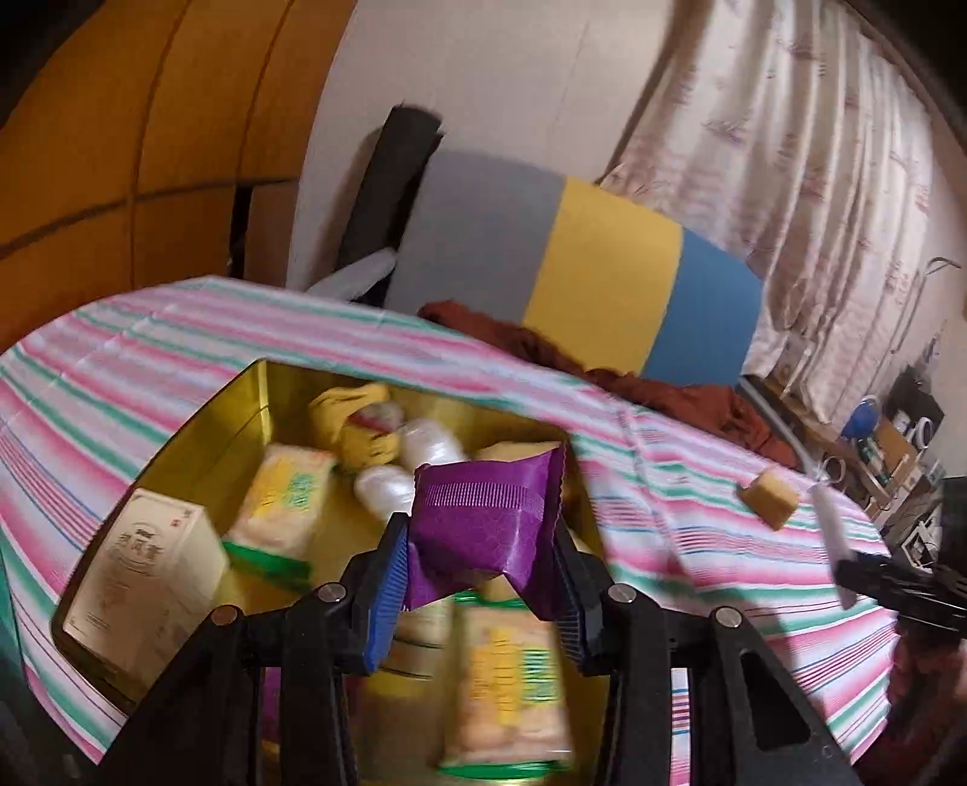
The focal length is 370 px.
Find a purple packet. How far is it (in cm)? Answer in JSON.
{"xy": [481, 519], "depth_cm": 10.0}
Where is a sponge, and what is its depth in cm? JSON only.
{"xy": [773, 500], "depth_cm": 34.5}
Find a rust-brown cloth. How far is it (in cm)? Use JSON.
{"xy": [717, 410], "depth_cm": 62.3}
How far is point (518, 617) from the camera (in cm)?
17.8
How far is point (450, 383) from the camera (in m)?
0.391
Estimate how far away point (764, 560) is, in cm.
29.3
